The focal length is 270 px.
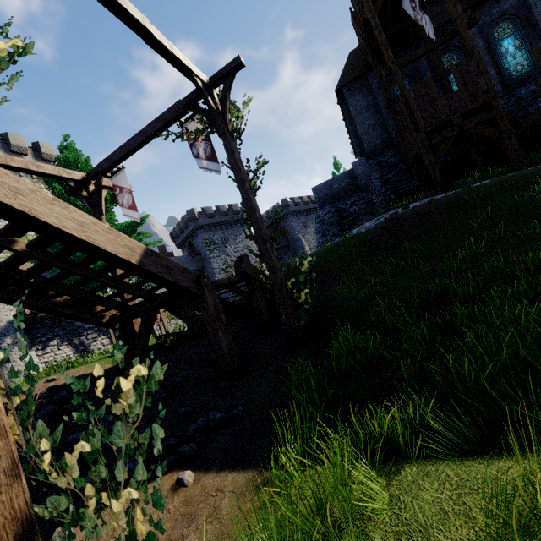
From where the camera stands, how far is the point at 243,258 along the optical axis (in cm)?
888

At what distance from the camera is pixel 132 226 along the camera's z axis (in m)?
12.9

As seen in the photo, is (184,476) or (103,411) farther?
(184,476)

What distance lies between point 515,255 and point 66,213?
9472 mm

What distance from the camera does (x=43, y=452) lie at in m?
2.14

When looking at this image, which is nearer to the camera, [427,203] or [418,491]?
[418,491]

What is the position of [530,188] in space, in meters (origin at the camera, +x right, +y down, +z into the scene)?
(8.04, -2.55, 8.37)

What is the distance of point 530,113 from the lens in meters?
16.0

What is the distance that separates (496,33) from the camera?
16875mm

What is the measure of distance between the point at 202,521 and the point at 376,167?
20925 mm

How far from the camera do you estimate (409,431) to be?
2.56m

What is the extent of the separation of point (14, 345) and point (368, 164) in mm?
30185

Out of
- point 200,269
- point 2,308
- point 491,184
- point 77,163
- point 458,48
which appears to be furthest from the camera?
point 200,269

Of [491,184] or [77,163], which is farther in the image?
[77,163]

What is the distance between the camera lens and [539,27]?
15.8 meters

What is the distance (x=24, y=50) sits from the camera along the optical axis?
2.41m

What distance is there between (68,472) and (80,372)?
7292 millimetres

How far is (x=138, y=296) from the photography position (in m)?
6.28

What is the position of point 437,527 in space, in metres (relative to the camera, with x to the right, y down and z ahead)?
(1.10, 1.69, 1.78)

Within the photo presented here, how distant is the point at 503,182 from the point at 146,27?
36.8 ft

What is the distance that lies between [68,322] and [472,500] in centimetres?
3179

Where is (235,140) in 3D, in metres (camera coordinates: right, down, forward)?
(-1.01, -3.74, 7.80)

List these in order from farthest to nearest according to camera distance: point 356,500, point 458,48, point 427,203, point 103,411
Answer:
point 458,48
point 427,203
point 103,411
point 356,500
